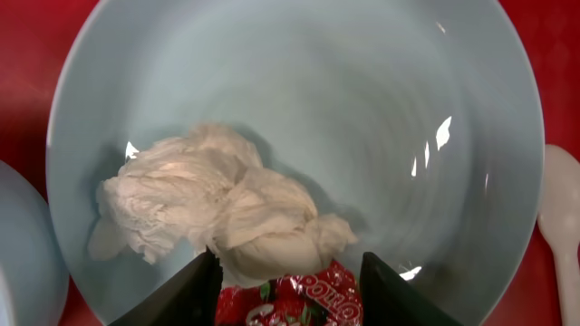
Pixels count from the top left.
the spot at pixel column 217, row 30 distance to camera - 11.7 centimetres
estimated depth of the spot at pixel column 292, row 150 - 12.7 centimetres
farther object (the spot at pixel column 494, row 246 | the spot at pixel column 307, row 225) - The spot at pixel column 494, row 246
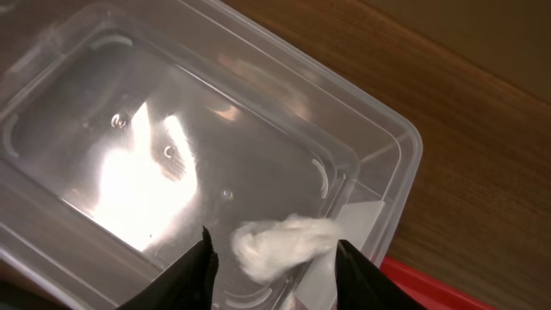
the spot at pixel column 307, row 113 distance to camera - 25.8 centimetres
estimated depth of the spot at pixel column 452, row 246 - 26.9 centimetres
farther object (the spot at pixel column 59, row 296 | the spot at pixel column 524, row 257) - The spot at pixel column 524, row 257
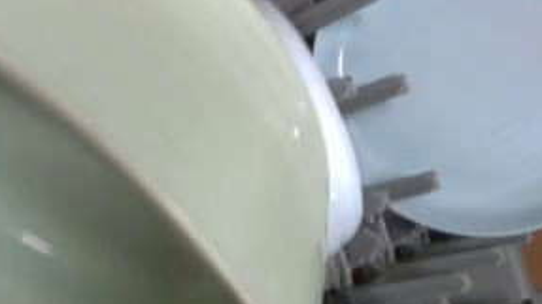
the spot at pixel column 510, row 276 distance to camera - 42.5 centimetres
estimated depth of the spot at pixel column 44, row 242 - 14.8 centimetres
